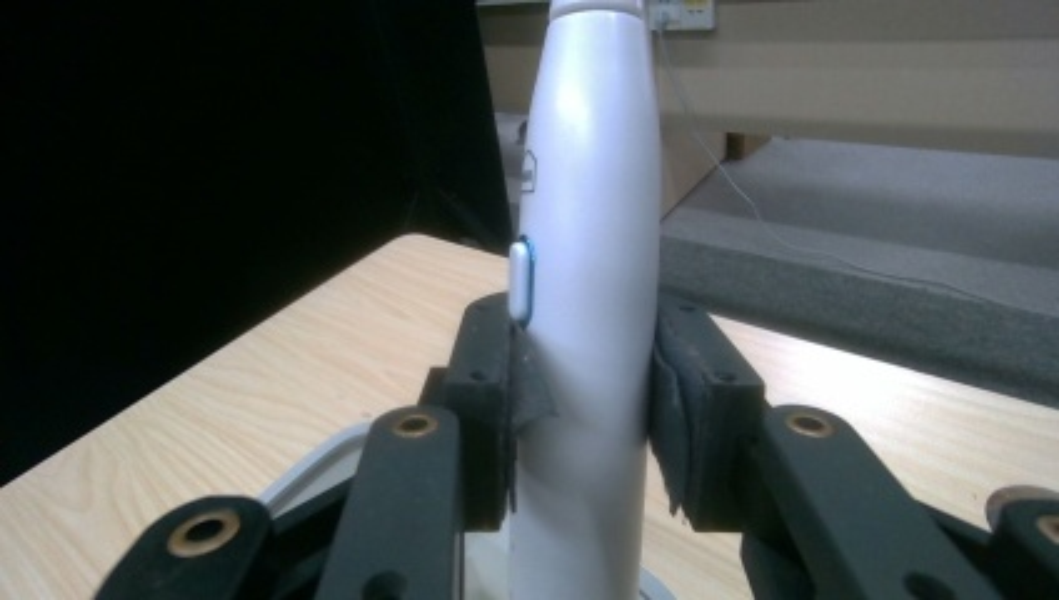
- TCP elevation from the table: 7.7 in
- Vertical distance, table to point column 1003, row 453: 0.0 in
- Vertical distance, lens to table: 10.6 in
